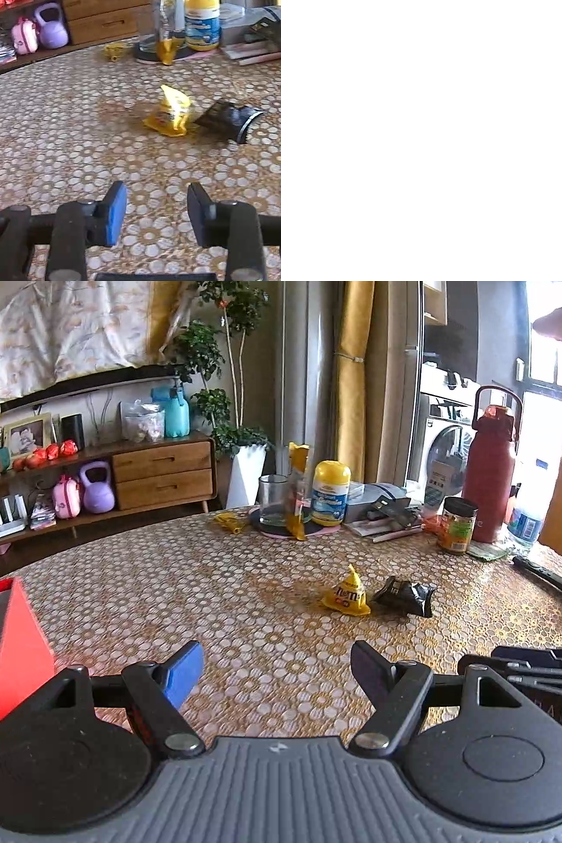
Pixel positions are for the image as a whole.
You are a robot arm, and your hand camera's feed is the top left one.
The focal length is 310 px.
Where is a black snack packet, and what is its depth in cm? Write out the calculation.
Location: (228, 119)
Opposite edges: (220, 135), (235, 104)
Size in the image = sqrt((235 - 220)^2 + (135 - 104)^2) = 34 px
Actual size ≈ 3.8 cm
Depth = focal length * actual size / size in the image = 310 * 3.8 / 34 = 34.6 cm
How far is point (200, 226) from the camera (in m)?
0.10
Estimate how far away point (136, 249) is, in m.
0.23
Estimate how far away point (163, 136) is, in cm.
35.1
